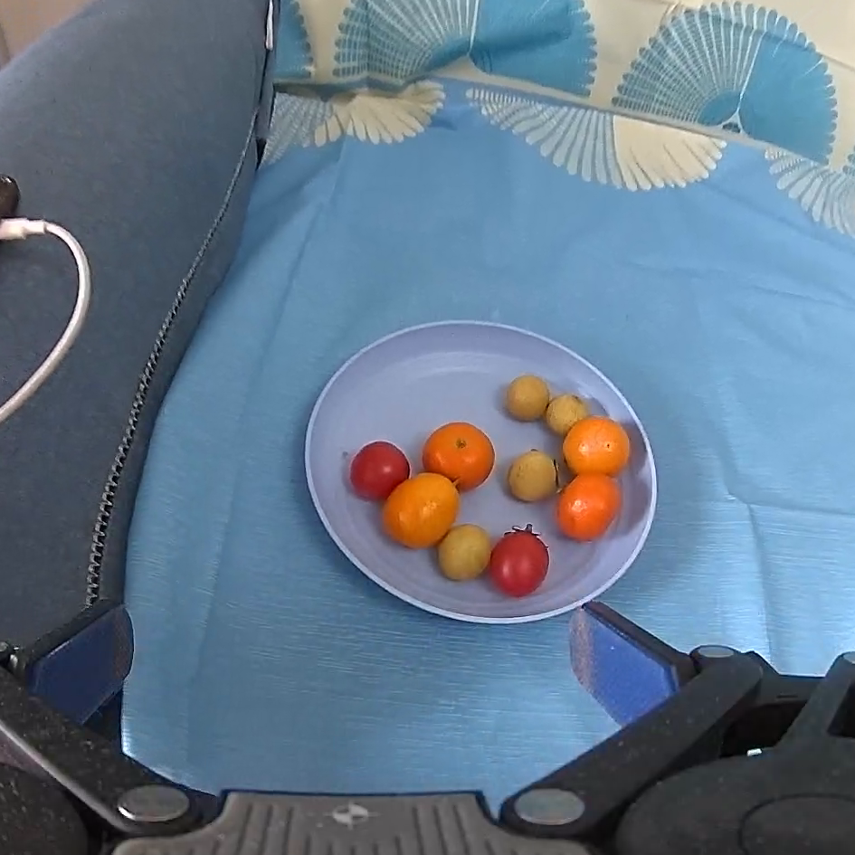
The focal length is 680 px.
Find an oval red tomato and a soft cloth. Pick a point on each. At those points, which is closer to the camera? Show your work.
Oval red tomato: pixel (376, 467), depth ≈ 34.8 cm
Soft cloth: pixel (854, 414), depth ≈ 39.7 cm
Comparison: 34.8 < 39.7
Answer: oval red tomato
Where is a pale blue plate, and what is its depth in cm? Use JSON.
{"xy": [422, 377], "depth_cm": 39.9}
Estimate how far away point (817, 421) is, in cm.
39.5
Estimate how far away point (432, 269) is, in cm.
46.8
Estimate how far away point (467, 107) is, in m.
0.576
